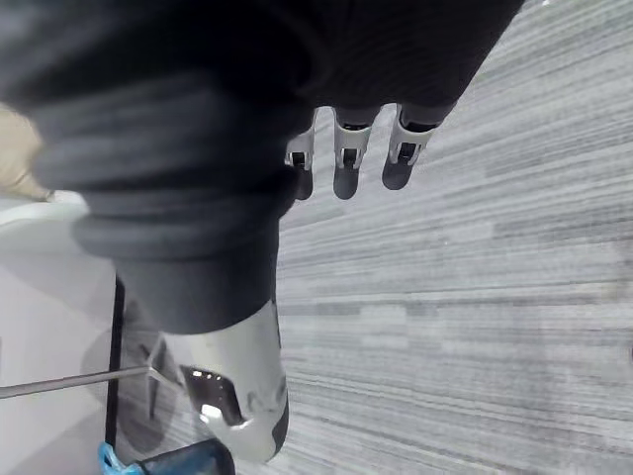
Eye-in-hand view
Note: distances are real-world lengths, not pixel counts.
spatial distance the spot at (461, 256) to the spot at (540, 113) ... 27 cm
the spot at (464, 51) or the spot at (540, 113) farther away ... the spot at (540, 113)
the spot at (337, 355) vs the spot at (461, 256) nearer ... the spot at (461, 256)
